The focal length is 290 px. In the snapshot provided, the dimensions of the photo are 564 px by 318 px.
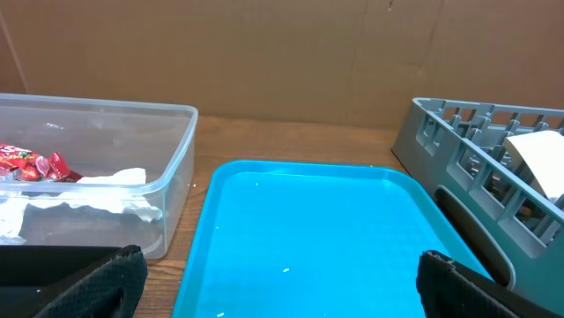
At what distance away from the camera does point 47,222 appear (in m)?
0.252

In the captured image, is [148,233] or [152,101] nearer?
[148,233]

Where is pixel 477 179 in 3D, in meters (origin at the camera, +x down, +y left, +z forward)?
(0.024, -0.235, 0.343)

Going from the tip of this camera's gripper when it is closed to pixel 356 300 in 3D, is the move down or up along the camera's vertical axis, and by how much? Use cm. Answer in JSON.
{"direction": "down", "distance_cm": 9.7}

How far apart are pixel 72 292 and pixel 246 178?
1.163 ft

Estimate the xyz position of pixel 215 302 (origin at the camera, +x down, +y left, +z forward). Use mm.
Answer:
(125, 59, 250)

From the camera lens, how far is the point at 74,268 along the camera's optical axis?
238mm

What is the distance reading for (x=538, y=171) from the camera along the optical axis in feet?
1.034

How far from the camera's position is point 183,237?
317 millimetres

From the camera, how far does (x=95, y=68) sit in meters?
0.549

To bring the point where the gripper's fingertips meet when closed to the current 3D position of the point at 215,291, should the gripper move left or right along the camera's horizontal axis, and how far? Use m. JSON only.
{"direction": "left", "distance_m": 0.060}

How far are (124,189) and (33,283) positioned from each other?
12.6 centimetres

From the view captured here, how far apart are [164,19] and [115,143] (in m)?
0.258

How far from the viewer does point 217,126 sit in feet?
1.867

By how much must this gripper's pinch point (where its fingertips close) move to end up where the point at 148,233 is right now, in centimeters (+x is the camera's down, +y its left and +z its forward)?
(3.5, 12.4, 16.9)

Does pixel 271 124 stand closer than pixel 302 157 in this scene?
No

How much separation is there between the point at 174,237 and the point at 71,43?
0.456m

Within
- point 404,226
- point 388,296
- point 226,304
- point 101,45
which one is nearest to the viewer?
point 226,304

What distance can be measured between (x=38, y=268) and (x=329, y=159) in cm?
39.8

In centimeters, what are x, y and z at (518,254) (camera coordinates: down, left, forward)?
(9.3, -23.2, 27.8)

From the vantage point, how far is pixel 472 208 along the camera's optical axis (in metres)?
0.343

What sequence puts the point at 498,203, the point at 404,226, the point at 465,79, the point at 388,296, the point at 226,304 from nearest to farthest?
1. the point at 226,304
2. the point at 388,296
3. the point at 498,203
4. the point at 404,226
5. the point at 465,79

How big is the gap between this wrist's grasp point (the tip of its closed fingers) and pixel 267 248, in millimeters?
223

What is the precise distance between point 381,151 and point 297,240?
0.987 feet

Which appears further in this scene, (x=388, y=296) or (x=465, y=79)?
(x=465, y=79)

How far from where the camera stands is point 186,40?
0.531m

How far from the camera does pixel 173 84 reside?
22.48 inches
